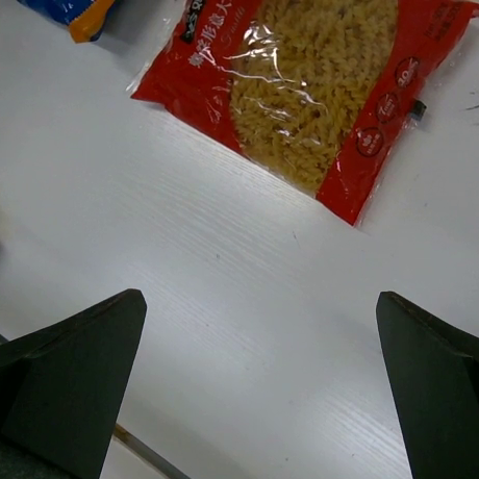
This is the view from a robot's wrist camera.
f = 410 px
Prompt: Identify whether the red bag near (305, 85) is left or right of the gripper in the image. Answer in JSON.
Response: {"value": "right"}

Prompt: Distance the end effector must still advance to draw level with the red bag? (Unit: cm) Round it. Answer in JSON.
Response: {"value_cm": 20}

